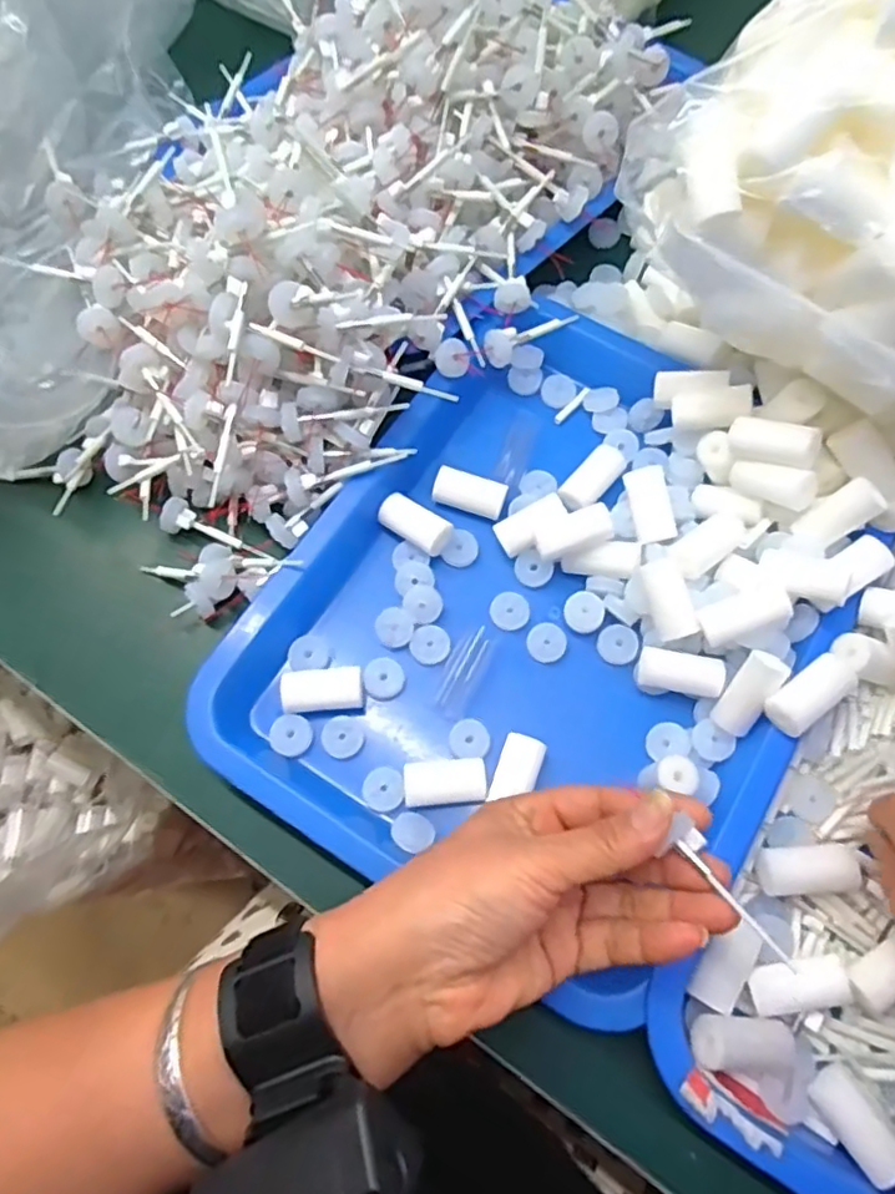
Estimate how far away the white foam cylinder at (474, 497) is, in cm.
41.6
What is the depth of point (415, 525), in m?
0.40
